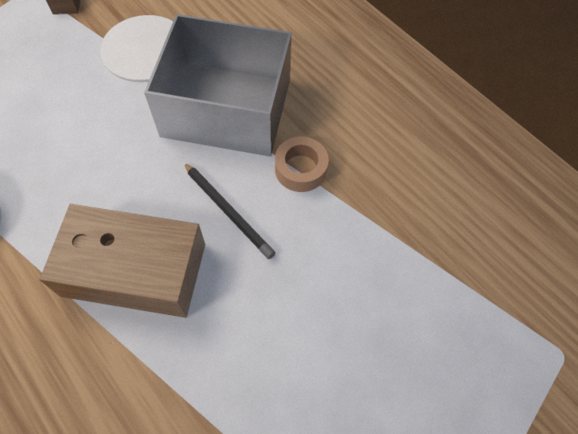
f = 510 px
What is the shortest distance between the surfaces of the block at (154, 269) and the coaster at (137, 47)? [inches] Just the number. 6.8
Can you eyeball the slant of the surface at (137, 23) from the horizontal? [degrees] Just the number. 0
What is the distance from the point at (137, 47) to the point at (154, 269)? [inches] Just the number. 11.2
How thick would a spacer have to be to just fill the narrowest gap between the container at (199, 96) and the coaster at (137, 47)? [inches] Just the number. 0.2
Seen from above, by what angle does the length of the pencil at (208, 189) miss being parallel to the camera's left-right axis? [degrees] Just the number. 48
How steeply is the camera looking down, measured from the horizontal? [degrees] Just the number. 64
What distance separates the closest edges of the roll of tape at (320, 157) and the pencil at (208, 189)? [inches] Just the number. 2.1
